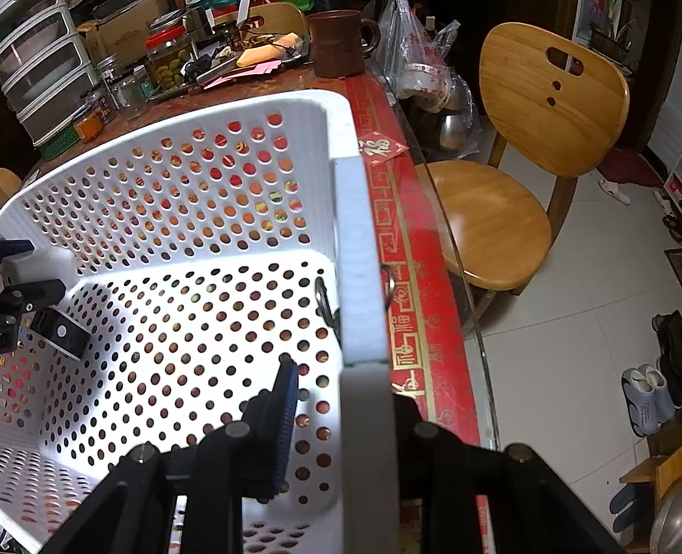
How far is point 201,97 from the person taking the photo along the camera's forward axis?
48.1cm

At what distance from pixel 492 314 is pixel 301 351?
99.5 centimetres

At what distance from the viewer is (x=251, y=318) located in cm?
20.8

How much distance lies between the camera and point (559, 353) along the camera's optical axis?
35.66 inches

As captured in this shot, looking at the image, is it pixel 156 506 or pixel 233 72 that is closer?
pixel 156 506

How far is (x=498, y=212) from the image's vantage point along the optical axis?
29.32 inches

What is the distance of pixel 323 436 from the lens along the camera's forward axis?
163mm

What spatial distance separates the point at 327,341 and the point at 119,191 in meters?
0.184

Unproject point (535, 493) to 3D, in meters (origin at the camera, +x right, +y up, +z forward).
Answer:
(0.047, -0.050, 0.051)

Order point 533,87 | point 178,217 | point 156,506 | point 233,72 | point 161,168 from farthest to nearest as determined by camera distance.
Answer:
point 533,87
point 233,72
point 178,217
point 161,168
point 156,506

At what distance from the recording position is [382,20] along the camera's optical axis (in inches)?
24.03

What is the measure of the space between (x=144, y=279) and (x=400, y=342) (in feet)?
0.698

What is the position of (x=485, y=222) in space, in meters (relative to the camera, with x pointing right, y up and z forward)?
(0.365, 0.139, 0.730)

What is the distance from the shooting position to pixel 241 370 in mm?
185

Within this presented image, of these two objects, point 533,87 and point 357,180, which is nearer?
point 357,180

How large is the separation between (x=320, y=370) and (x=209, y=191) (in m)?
0.135

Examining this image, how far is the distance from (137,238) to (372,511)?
0.249 m

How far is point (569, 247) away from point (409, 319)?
1358 millimetres

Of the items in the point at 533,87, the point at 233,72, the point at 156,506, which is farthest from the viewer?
the point at 533,87

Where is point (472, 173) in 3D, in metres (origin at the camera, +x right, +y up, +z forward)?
(0.383, 0.301, 0.828)

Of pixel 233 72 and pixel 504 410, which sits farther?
pixel 504 410

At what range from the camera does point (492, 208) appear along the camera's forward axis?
754mm

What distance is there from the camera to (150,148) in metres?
0.160
